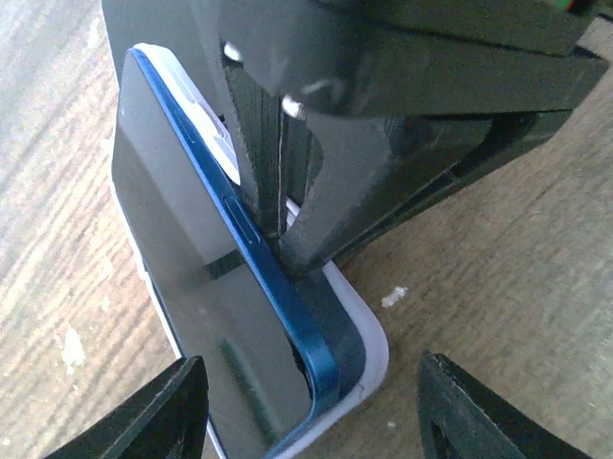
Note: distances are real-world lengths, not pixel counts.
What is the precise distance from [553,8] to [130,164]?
0.160 m

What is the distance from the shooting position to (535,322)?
10.9 centimetres

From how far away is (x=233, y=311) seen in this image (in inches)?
4.38

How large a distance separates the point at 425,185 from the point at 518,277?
63 millimetres

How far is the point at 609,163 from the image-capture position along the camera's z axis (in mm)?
108

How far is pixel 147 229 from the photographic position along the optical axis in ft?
0.540

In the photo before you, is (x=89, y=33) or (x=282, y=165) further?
(x=89, y=33)

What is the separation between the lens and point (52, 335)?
21.1cm

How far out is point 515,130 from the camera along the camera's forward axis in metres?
0.070

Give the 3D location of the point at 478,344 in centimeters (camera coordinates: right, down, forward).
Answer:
(5.0, 3.3, 11.4)

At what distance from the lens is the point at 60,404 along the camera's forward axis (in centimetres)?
19.6

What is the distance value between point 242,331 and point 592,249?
9.7 cm

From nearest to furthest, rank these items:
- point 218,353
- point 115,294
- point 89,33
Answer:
point 218,353 < point 115,294 < point 89,33

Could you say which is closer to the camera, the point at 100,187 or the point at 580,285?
the point at 580,285

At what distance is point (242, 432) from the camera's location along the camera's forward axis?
0.117 m

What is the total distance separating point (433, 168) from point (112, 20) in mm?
255

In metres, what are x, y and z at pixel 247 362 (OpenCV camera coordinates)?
(-0.016, 0.037, 0.109)

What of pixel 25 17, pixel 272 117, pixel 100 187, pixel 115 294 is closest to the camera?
pixel 272 117

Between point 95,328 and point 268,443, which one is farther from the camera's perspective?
point 95,328

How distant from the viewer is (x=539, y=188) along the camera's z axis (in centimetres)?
11.5

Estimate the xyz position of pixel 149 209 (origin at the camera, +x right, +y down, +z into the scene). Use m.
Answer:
(-0.063, -0.008, 0.159)

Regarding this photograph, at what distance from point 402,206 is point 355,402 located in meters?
0.048

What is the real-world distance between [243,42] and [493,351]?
0.352 feet
